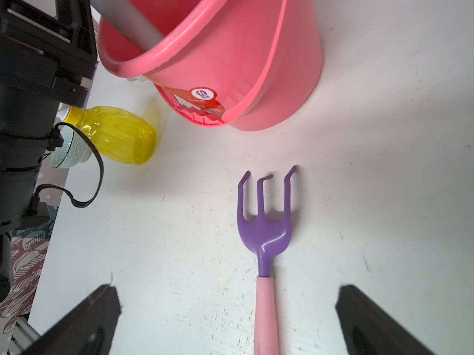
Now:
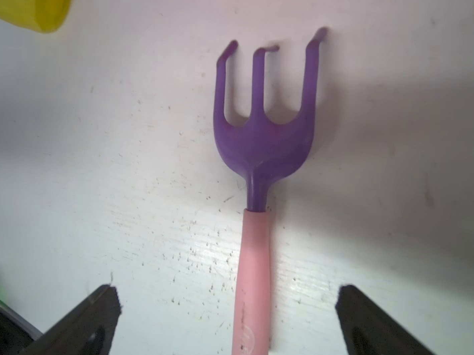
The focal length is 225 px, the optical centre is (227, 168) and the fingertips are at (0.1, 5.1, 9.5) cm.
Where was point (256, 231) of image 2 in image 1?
[265, 290]
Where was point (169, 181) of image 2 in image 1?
[210, 259]
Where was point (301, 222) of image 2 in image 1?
[295, 285]
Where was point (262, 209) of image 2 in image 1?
[268, 275]
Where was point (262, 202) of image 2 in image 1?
[268, 270]
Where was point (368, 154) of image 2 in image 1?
[328, 238]
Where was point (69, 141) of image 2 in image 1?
[145, 232]
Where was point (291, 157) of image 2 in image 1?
[283, 241]
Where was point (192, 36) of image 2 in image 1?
[225, 168]
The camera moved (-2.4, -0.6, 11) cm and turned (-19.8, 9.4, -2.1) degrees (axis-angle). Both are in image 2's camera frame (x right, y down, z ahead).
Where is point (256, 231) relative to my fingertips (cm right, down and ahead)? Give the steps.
Match in image 1: (265, 290)
Lens distortion: small
With the camera's turn undone = (265, 290) rotated by (19.8, -9.4, 2.1) degrees = (223, 202)
Shift in x = 223 - 256 = -33 px
Pixels from centre = 223 - 227 = -4 px
Depth = (focal length * move right - pixels from centre * move ahead) / shift = (225 * (-2.4) - (-4) * 11) / (-33) = (-540 - (-44)) / (-33) = -496 / (-33) = 15.0 cm
Right of the camera ≈ 1.9 cm
Down from the camera ≈ 3.9 cm
Offset = (right, down, depth) - fingertips = (1.9, 3.9, 15.0) - (0.1, 5.1, 9.5) = (1.8, -1.2, 5.5) cm
If I closed now, would that point be between the fingertips? no
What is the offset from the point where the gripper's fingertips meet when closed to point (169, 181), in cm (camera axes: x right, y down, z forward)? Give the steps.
Match in image 1: (210, 259)
Lens distortion: small
With the camera's turn undone = (210, 259) rotated by (19.8, -9.4, 2.1) degrees = (173, 176)
Shift in y = 176 - 181 = -5 px, too small to triangulate
Depth ≈ 19.8 cm
Right of the camera = (x - centre x) * depth / focal length = (169 - 227) * 19.8 / 225 = -5.1 cm
Down from the camera = (y - centre y) * depth / focal length = (181 - 168) * 19.8 / 225 = 1.1 cm
Offset = (right, down, depth) - fingertips = (-5.1, 1.1, 19.8) - (0.1, 5.1, 9.5) = (-5.2, -4.0, 10.3) cm
If I closed now, would that point be between the fingertips? no
